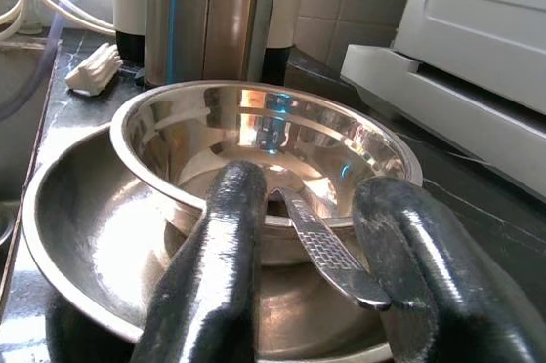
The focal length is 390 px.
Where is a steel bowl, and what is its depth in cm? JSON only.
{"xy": [177, 133], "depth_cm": 21.3}
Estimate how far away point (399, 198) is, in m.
0.08
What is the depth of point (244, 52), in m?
0.34
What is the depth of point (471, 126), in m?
0.40
